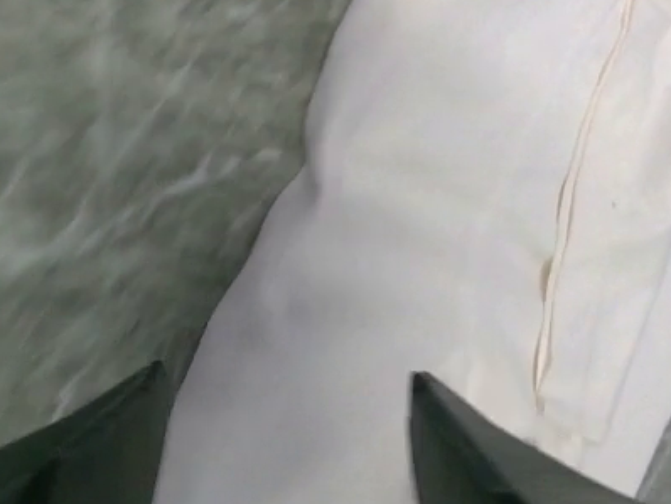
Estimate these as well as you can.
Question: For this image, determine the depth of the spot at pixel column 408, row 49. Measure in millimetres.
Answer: about 242 millimetres

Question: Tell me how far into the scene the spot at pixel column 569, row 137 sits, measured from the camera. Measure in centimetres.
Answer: about 28.6 centimetres

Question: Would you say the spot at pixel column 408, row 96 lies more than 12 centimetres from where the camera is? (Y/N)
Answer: Y

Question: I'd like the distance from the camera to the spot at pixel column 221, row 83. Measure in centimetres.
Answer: about 21.1 centimetres

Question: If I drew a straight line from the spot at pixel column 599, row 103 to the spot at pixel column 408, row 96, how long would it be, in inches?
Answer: about 3.9 inches

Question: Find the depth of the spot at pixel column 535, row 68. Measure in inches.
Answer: about 10.8 inches

